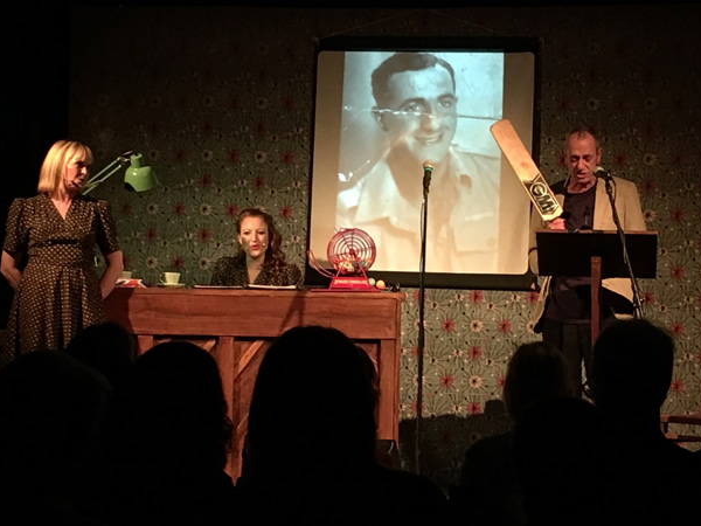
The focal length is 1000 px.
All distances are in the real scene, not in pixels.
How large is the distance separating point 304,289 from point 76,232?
0.98 metres

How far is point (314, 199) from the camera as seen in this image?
560 centimetres

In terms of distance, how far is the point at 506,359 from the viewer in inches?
213

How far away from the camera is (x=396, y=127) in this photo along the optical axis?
5.59m

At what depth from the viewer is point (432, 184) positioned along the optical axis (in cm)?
552

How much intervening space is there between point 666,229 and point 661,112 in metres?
0.64

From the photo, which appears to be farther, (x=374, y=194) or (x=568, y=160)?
(x=374, y=194)

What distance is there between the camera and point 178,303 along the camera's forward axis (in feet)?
14.5

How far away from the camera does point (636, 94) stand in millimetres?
5361

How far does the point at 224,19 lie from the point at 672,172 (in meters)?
2.64

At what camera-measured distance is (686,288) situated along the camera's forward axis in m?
5.28

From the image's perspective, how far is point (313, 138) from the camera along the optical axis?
18.5 ft

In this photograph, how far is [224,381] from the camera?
14.0ft

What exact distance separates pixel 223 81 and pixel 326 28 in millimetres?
656

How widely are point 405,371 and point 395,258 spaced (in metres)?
0.62

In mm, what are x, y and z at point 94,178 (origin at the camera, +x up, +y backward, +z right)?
(453, -5445, -1369)

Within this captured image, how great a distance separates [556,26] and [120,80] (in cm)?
248

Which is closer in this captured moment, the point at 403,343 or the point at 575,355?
the point at 575,355

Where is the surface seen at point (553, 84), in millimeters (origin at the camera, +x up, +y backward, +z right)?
(973, -5408, 1105)

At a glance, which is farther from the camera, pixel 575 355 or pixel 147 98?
pixel 147 98

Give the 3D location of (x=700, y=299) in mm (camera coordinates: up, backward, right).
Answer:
(-198, -5271, 1877)
